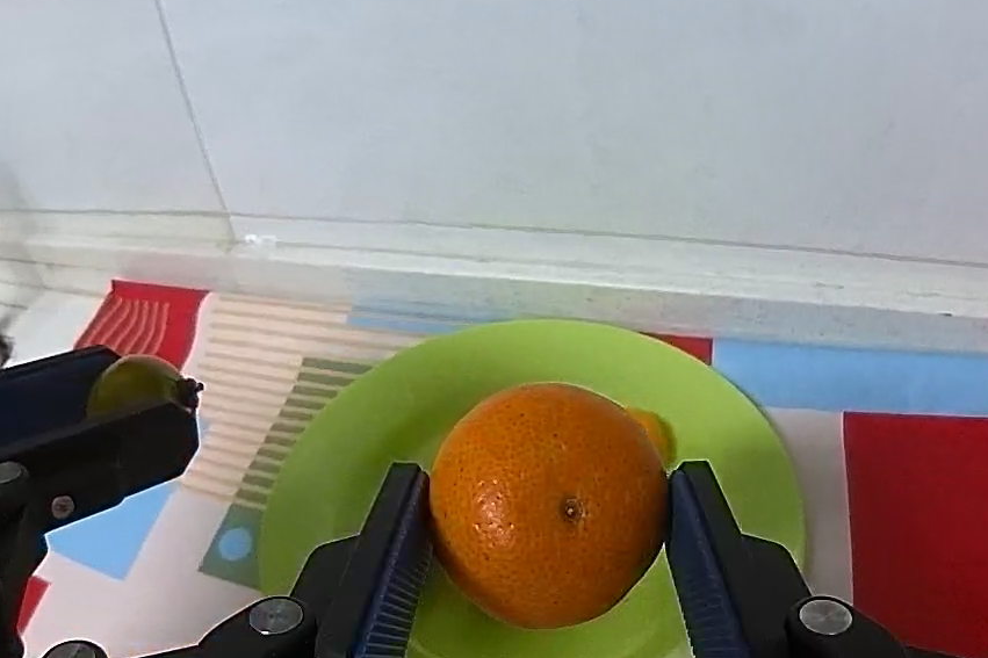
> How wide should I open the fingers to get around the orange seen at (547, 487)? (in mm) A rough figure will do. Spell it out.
thirty-seven millimetres
